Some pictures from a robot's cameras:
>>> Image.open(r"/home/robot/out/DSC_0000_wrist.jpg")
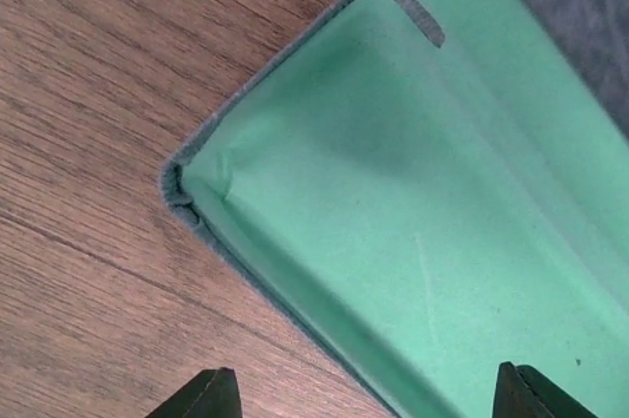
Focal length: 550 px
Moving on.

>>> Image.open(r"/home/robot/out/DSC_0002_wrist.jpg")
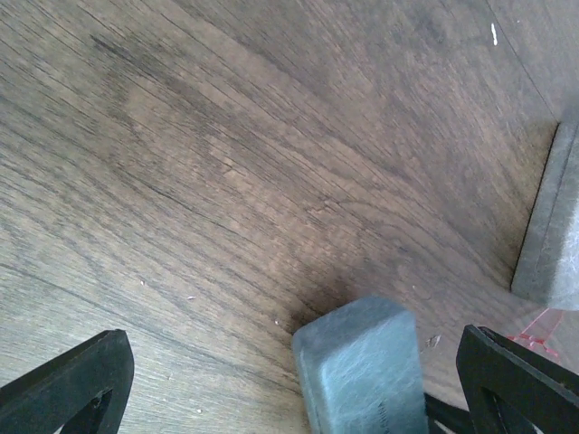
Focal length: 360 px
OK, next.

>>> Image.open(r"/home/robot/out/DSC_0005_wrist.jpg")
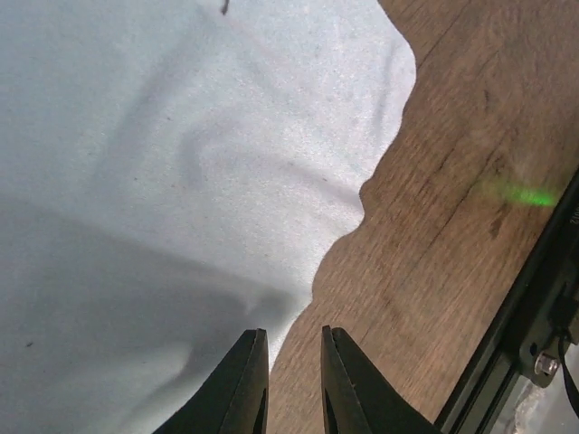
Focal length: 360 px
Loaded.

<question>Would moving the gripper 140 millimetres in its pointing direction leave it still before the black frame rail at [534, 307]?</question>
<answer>no</answer>
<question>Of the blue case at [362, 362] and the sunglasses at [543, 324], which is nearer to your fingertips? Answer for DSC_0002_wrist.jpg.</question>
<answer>My pick is the blue case.</answer>
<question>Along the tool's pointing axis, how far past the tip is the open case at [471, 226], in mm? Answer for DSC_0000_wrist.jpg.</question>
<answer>About 53 millimetres.</answer>
